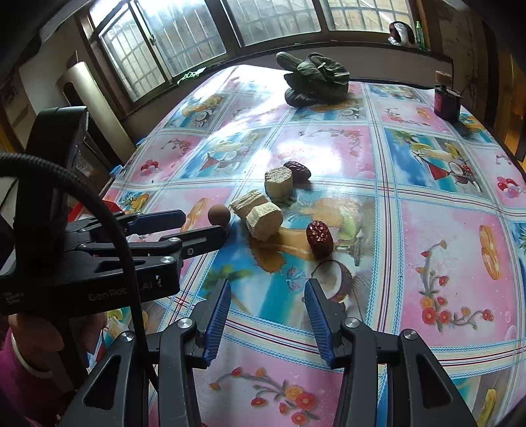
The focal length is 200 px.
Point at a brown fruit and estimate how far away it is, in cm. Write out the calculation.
Location: (219, 214)
Opposite edges: (207, 212), (230, 218)
Apparent span = √((230 - 207)² + (218 - 212)²) = 24 px
Physical span ≈ 2.2 cm
Depth = focal length × physical span / apparent span = 200 × 2.2 / 24 = 18.3 cm
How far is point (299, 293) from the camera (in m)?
0.136
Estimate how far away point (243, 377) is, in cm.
10.8
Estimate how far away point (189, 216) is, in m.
0.219
